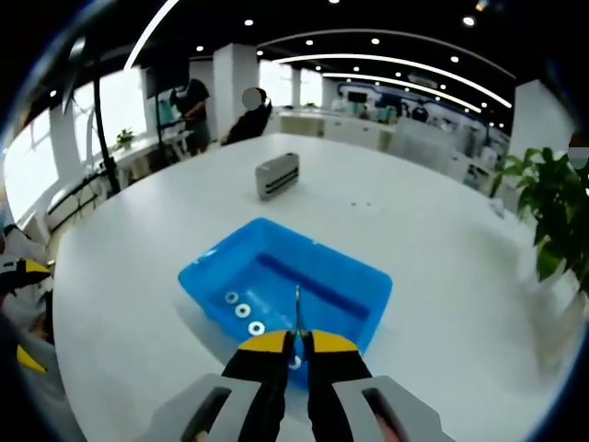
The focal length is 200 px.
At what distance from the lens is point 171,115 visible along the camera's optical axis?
3.739ft

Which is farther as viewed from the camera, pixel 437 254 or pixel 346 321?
pixel 437 254

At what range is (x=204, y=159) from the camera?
62.2cm

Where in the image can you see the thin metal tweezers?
[298, 318]

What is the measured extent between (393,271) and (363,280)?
0.294ft

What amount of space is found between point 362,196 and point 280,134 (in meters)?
0.76

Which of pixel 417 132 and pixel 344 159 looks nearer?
pixel 344 159

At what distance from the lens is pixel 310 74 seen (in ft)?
14.19

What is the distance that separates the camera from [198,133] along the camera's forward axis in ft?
6.15

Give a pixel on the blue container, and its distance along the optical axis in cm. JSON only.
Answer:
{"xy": [277, 263], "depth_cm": 24.1}

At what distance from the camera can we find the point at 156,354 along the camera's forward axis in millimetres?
134

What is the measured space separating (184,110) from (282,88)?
12.283 ft

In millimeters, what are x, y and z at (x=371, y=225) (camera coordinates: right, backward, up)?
(129, -322, 15)

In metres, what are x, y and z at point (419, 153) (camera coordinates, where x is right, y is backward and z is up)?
(0.831, -1.058, 0.549)

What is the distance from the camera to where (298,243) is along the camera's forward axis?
0.697 feet

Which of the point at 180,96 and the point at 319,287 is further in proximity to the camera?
the point at 180,96

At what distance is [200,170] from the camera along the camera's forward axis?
1.737ft

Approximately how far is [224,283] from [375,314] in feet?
0.55

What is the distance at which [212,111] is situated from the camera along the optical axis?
124.39 inches
